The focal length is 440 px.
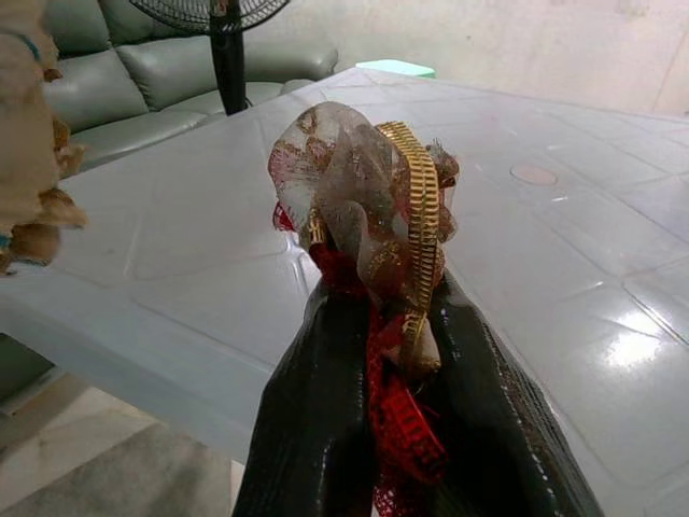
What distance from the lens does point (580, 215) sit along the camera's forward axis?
0.382 meters

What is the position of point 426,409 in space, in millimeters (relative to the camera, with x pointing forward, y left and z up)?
(60, -12, -21)

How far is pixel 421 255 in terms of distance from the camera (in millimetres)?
65

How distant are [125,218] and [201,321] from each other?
14.9 cm

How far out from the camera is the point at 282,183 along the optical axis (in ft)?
0.307

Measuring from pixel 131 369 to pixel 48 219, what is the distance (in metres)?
0.099

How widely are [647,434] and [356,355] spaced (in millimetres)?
206

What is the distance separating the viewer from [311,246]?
0.076 meters

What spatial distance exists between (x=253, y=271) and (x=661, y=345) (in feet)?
0.815

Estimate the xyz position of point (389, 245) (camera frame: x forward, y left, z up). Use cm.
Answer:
(6.6, -0.7, 0.1)

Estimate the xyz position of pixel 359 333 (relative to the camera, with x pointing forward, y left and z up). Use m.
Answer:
(0.063, -0.003, -0.011)

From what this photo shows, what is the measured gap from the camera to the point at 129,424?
3.233ft

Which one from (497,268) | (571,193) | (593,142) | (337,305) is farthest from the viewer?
(593,142)

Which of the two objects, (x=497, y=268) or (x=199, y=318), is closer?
(x=199, y=318)

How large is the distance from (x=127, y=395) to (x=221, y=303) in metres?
0.070

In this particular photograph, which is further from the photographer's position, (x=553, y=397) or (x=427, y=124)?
(x=427, y=124)

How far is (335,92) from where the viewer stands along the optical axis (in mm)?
709

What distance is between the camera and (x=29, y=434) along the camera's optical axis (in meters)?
0.955

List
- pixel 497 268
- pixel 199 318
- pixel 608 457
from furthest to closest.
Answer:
pixel 497 268
pixel 199 318
pixel 608 457

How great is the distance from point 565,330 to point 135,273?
269 millimetres

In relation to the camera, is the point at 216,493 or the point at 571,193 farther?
the point at 216,493

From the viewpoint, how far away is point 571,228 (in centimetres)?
36.1

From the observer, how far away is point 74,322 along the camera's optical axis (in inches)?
9.67
